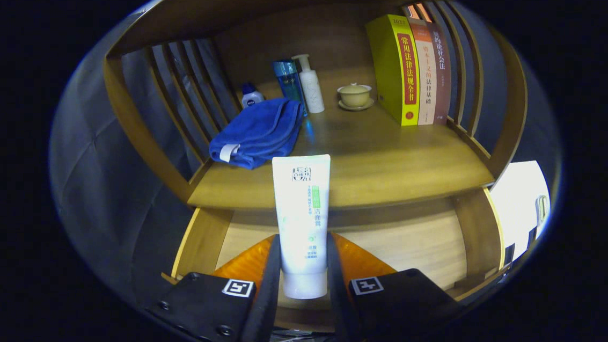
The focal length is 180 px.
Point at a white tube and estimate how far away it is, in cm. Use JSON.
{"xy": [300, 171], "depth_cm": 11.3}
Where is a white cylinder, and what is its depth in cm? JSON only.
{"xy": [307, 75], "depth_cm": 38.0}
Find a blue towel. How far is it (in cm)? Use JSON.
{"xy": [264, 126], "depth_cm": 31.4}
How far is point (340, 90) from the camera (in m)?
0.393
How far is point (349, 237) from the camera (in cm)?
30.1
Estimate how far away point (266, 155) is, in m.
0.312
